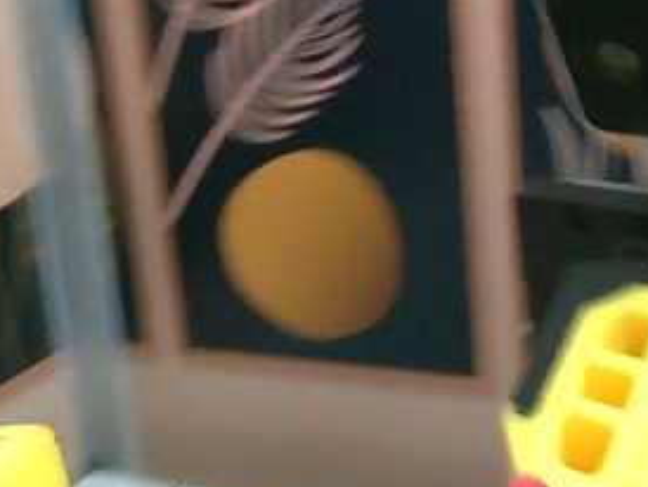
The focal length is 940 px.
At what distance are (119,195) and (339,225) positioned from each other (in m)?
0.238

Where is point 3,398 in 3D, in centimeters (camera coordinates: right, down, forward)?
(-29.6, 14.1, 93.2)

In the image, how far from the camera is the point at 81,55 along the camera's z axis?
3.001ft

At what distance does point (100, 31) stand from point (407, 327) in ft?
1.315

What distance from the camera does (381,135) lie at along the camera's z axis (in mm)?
805

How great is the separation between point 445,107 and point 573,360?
61.6cm

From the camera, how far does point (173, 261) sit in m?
0.946

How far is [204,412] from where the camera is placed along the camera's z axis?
38.63 inches

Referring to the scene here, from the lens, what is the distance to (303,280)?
2.913ft

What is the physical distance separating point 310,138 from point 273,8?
0.391ft

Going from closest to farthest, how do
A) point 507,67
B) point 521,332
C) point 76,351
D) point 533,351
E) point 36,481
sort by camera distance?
point 36,481 → point 533,351 → point 507,67 → point 521,332 → point 76,351

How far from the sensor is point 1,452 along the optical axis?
0.295 feet

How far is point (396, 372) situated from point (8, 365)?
366 mm

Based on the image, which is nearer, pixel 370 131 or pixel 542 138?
pixel 542 138

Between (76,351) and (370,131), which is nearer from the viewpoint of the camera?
(370,131)

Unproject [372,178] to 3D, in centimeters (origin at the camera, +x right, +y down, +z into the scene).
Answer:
(4.4, -5.8, 82.3)

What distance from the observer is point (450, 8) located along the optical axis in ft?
2.420

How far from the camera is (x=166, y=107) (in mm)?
894

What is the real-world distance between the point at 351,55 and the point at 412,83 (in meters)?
0.060

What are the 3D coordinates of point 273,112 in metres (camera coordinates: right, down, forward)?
(-0.044, -0.119, 0.845)

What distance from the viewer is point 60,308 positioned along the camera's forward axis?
98.3cm

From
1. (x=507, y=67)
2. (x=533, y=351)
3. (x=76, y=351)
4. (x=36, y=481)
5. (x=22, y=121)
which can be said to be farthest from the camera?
(x=76, y=351)

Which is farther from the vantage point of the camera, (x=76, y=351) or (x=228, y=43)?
(x=76, y=351)
